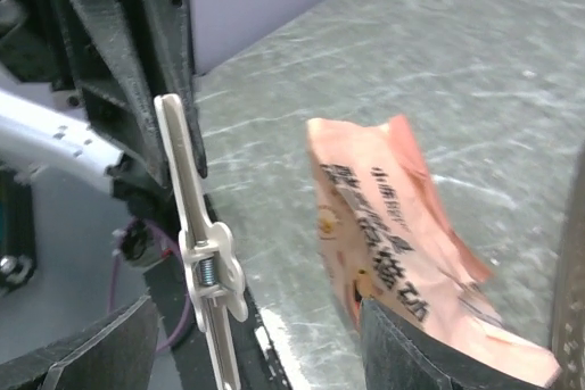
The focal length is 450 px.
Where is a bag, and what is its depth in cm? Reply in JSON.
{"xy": [392, 249], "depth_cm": 32.3}
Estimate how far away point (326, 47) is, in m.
0.687
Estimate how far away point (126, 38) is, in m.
0.190
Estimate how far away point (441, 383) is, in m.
0.079
